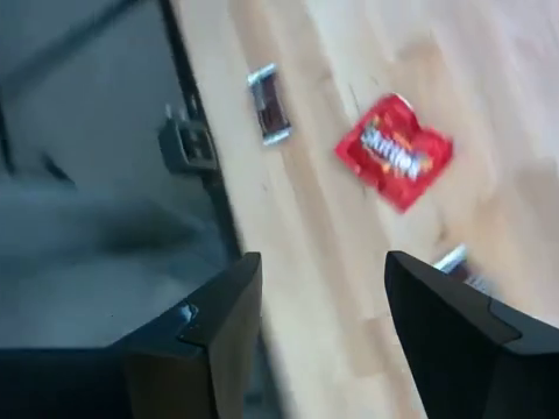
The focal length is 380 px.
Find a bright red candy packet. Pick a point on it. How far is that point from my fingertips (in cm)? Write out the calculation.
Where the fingertips would meet: pixel (335, 273), depth ≈ 10.9 cm
Bright red candy packet: pixel (396, 153), depth ≈ 31.1 cm
Forward = object depth − fingertip depth = 31.1 − 10.9 = 20.2 cm
Right of the fingertips ≈ 7.0 cm
Down from the fingertips ≈ -6.4 cm
Straight-line distance = √(forward² + right² + down²) = √(20.2² + 7.0² + (-6.4)²) = 22.3 cm
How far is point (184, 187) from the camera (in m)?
0.410
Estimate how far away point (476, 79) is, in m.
0.297
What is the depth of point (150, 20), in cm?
43.4
